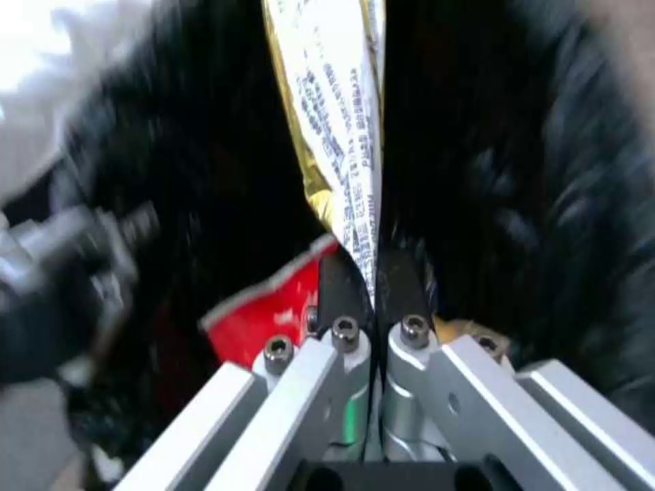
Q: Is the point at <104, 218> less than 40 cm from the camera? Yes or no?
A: Yes.
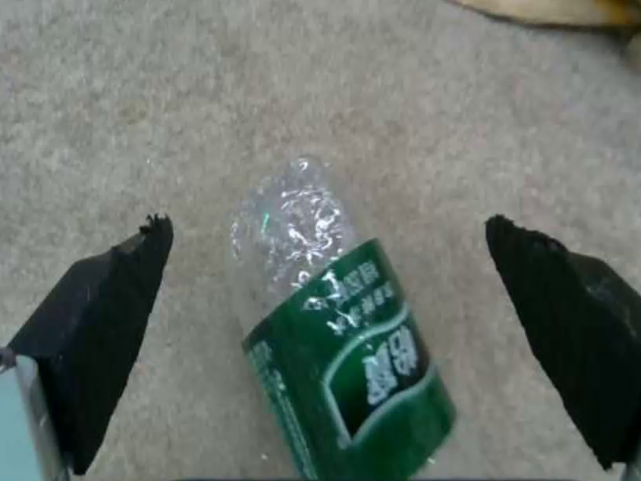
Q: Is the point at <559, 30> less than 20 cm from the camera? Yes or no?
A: No.
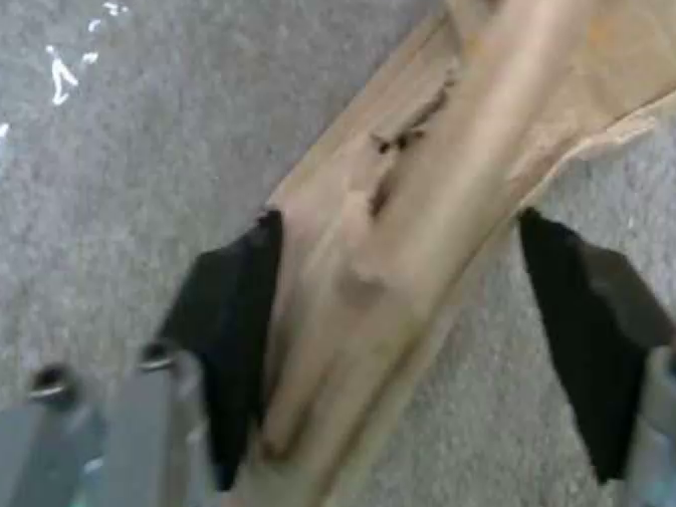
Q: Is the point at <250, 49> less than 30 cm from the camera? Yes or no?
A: Yes.
